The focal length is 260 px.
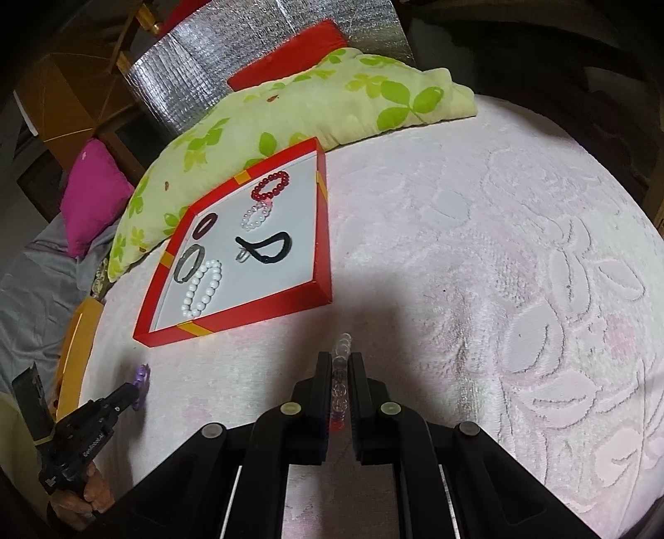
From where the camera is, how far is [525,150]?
21.2 centimetres

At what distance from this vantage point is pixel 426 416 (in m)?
0.128

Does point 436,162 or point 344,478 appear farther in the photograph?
point 436,162

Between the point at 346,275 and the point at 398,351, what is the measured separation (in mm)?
78

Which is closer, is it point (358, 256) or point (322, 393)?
point (322, 393)

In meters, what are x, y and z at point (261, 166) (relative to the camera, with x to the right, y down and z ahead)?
(-0.118, -0.199, 0.354)

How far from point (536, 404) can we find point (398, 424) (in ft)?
0.344

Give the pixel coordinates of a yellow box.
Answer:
[75, 353]

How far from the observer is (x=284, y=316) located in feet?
0.674

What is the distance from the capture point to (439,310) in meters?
0.162

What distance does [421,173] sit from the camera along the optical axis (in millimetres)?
245

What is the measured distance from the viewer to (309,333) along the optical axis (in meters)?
0.188

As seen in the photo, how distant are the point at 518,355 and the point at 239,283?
249 millimetres

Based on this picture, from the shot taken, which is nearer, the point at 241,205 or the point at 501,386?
the point at 501,386

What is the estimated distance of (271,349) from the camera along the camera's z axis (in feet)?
0.632

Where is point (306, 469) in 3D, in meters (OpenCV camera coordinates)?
(-0.019, 0.112, 0.133)

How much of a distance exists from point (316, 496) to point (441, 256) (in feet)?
0.628

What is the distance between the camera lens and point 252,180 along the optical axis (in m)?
0.370
